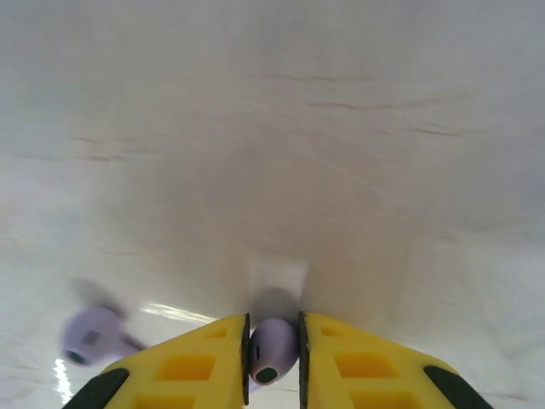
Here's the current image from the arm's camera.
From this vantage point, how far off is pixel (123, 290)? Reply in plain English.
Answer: The camera is 3.8 inches from pixel (123, 290).
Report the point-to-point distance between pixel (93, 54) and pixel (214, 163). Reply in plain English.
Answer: 1.3 inches
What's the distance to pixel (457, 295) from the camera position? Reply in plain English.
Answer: The depth is 3.2 inches.
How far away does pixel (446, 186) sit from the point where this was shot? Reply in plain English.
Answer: Its depth is about 2.7 inches.
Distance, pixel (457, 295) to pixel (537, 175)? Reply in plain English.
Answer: roughly 1.3 inches
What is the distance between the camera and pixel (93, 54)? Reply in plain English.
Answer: Roughly 2.6 inches.
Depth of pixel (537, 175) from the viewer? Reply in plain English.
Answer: 2.6 inches or so.
